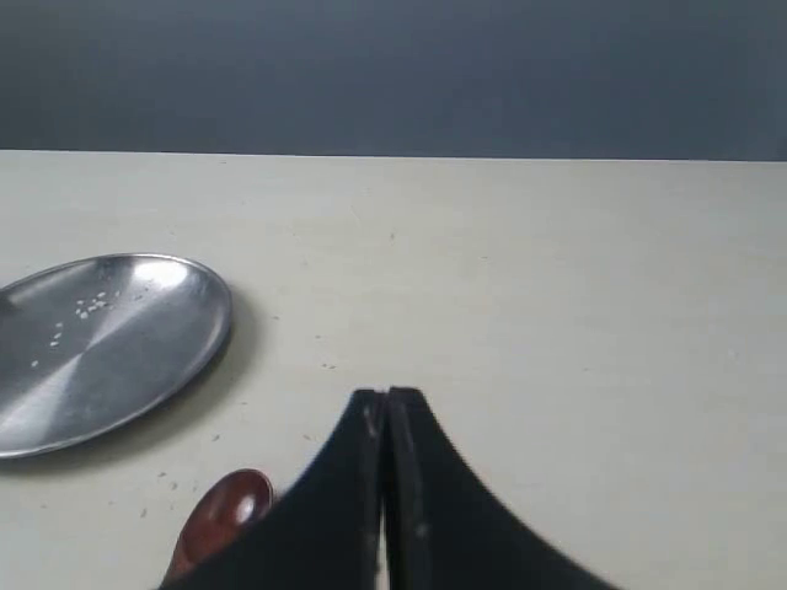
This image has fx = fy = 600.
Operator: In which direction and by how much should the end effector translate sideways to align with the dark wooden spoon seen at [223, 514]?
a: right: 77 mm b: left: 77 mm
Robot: b
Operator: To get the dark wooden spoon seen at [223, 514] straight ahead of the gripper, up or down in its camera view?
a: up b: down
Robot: b
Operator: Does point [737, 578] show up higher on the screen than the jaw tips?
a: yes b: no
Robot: b
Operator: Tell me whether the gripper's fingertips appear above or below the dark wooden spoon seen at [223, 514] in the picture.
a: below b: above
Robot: b
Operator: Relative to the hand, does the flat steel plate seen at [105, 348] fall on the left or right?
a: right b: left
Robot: b
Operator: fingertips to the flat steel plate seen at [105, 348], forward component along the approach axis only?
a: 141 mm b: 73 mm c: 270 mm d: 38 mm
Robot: c
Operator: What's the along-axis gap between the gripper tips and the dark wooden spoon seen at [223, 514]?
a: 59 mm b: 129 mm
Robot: b
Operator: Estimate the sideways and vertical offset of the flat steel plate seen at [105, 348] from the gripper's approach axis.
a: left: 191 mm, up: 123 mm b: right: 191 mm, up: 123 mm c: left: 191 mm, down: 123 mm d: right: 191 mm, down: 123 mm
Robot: c
